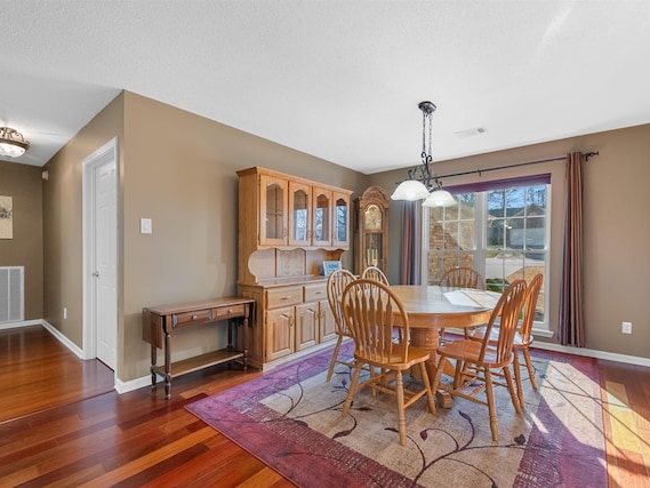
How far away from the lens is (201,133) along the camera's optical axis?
3.12m

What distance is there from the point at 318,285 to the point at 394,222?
6.43ft

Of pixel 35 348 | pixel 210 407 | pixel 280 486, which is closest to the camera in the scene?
pixel 280 486

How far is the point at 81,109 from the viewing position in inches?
115

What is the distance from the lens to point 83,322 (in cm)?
343

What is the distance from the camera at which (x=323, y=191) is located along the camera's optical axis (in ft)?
12.9

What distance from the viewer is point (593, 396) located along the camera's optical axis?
2571 millimetres

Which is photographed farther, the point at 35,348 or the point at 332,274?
the point at 35,348

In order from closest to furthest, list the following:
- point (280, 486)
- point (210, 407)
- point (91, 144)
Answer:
1. point (280, 486)
2. point (210, 407)
3. point (91, 144)

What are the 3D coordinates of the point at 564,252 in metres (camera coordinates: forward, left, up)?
(3.58, -2.60, -0.09)

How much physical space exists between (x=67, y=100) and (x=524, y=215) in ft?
15.9

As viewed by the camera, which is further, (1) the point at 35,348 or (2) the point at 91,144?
(1) the point at 35,348

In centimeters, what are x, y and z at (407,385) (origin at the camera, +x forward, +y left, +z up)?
(275, -68, -118)

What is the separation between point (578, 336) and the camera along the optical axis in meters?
3.51

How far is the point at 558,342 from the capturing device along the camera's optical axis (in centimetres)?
371

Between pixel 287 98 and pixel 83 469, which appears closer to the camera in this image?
pixel 83 469

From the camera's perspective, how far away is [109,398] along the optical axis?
8.37 feet

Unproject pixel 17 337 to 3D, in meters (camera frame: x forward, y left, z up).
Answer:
(4.20, 3.91, -1.19)

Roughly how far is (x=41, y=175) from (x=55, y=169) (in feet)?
2.77

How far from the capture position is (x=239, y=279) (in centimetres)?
339

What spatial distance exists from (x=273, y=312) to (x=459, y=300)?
1678 millimetres

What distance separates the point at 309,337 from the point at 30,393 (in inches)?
93.3

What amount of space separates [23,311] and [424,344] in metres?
5.57
